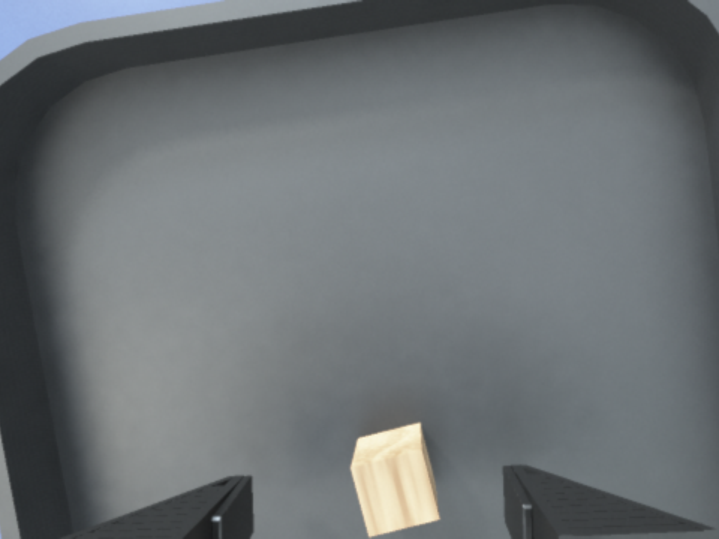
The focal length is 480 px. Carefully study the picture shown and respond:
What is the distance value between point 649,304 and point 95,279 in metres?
0.18

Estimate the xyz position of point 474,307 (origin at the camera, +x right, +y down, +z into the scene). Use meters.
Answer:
(0.038, 0.013, 0.154)

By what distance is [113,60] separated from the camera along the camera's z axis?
15.5 cm

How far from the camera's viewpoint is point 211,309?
163 millimetres

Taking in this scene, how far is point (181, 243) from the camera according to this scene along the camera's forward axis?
162 mm

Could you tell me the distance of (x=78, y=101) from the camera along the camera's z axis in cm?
16.4

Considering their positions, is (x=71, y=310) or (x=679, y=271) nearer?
(x=679, y=271)

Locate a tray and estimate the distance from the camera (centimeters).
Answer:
(376, 262), 15.6 centimeters

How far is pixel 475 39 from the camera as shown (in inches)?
5.89

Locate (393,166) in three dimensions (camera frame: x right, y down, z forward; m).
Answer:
(0.011, -0.033, 0.154)

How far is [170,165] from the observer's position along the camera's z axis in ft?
0.53

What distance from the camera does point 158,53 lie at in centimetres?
15.3

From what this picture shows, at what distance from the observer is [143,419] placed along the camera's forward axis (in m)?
0.17

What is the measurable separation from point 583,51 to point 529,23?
0.064 feet

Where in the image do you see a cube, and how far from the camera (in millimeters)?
[394, 479], 137 millimeters

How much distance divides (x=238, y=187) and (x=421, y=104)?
65mm

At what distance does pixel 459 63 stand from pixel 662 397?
0.422 ft
